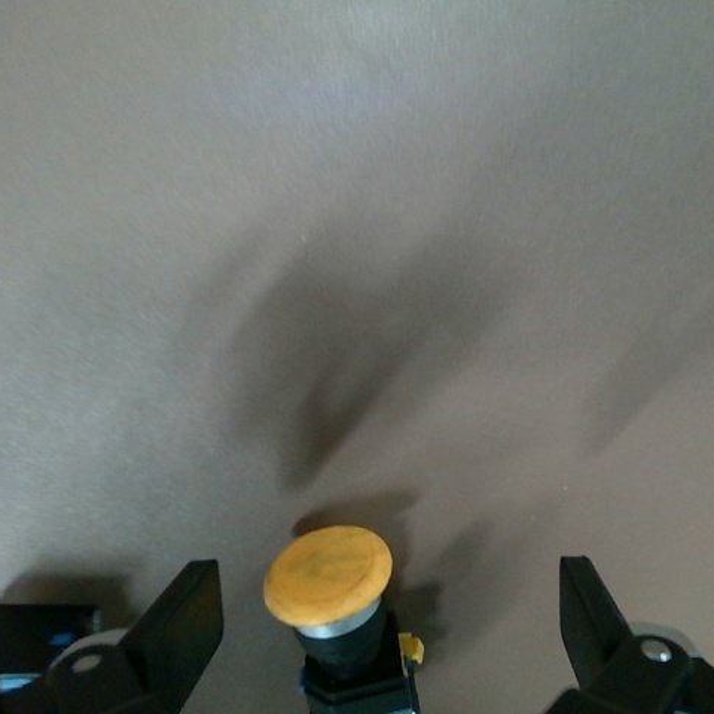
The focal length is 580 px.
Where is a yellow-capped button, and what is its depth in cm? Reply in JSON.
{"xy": [330, 573], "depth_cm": 17.2}
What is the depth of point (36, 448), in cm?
16.9
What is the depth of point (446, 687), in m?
0.22
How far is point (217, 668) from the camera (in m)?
0.20
